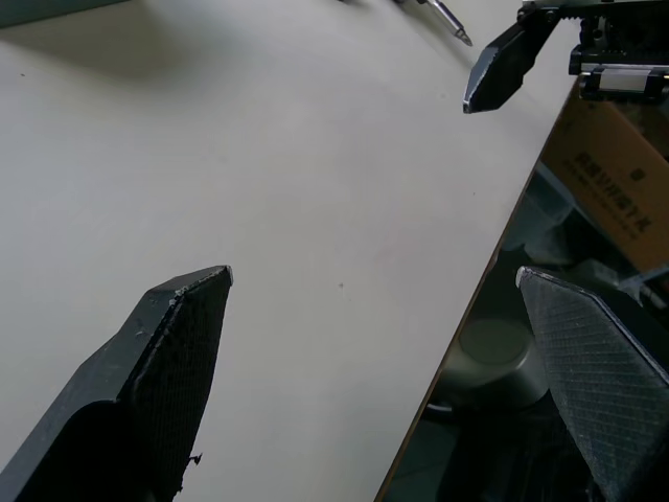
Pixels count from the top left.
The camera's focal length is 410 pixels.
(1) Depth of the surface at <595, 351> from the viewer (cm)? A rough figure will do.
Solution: Approximately 7 cm.
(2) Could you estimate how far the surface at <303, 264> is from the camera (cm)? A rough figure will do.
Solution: I'd say 17 cm.
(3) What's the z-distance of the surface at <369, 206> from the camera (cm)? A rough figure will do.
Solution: Roughly 20 cm.
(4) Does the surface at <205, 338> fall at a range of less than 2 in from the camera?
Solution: no
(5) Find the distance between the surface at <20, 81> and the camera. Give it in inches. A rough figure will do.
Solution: 6 in from the camera.
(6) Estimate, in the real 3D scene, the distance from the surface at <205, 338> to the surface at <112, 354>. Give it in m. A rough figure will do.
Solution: Roughly 0.02 m in a straight line.
